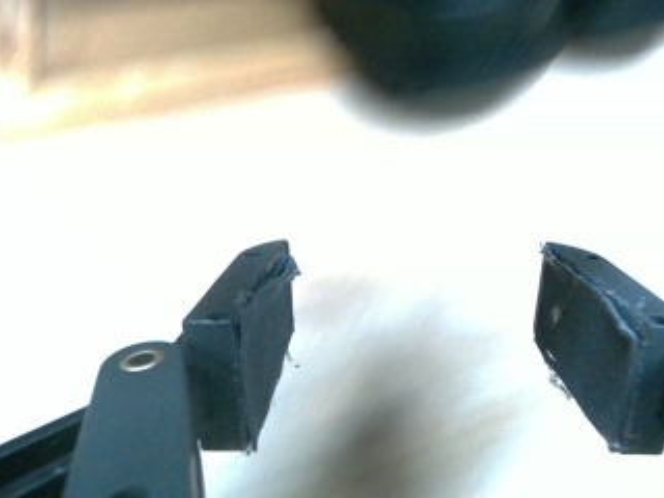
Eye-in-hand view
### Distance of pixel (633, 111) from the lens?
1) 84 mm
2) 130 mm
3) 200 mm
3

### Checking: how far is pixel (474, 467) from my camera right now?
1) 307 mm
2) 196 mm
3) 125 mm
3

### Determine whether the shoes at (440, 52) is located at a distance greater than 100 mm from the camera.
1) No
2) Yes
2

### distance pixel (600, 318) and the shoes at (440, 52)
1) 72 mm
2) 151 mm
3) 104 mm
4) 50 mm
3

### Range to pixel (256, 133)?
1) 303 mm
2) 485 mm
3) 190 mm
3

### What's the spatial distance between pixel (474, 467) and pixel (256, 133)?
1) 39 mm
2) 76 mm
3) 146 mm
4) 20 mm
3

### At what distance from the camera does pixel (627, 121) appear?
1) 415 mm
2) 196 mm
2

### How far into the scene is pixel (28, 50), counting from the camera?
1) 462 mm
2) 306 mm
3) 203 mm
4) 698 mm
3

